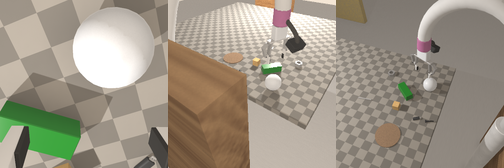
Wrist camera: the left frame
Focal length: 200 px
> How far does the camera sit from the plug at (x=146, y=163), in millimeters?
approx. 262 mm
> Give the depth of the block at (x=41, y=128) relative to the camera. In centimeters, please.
approx. 20.1 cm
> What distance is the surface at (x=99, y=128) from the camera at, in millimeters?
approx. 244 mm
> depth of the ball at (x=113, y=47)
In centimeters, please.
approx. 13.6 cm
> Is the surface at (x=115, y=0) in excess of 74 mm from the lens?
yep
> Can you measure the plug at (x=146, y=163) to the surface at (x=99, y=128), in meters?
approx. 0.080 m
